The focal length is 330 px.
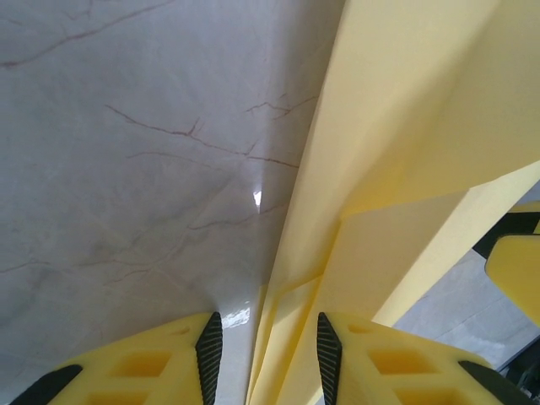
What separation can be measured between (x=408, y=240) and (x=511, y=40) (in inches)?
2.68

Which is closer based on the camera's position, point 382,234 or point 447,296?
point 382,234

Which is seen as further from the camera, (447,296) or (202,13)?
(447,296)

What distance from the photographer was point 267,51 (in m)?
0.070

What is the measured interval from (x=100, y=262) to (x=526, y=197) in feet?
0.635

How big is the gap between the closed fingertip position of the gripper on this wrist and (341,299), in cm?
2.8

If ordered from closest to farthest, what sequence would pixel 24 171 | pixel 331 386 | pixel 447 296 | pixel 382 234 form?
1. pixel 24 171
2. pixel 331 386
3. pixel 382 234
4. pixel 447 296

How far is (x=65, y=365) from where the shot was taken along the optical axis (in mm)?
63

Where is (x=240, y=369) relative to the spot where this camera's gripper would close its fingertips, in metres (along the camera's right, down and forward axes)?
(-0.009, 0.018, 0.013)

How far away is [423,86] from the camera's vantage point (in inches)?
3.84

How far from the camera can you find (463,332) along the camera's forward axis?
195 millimetres

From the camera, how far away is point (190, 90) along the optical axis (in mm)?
66

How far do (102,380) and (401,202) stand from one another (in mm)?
97

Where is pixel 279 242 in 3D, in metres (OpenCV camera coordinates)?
(0.004, 0.011, 0.094)

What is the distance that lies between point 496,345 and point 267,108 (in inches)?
10.42

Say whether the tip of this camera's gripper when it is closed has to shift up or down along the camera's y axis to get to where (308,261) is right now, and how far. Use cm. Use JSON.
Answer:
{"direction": "up", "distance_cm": 1.7}

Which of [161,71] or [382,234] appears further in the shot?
[382,234]

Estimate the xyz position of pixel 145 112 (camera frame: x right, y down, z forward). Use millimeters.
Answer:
(-23, -17, 63)

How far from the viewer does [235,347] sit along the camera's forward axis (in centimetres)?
10.1

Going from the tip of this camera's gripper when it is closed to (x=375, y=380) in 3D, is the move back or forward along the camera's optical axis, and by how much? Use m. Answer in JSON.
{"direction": "back", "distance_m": 0.036}

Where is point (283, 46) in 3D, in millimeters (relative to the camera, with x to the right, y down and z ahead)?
(4, -34, 72)

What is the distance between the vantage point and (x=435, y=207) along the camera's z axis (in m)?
0.092

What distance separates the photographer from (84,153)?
61 millimetres

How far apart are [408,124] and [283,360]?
0.090 meters

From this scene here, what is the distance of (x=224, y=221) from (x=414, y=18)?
0.237 feet

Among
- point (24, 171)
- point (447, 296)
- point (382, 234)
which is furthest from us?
point (447, 296)

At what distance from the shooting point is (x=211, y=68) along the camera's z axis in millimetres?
66
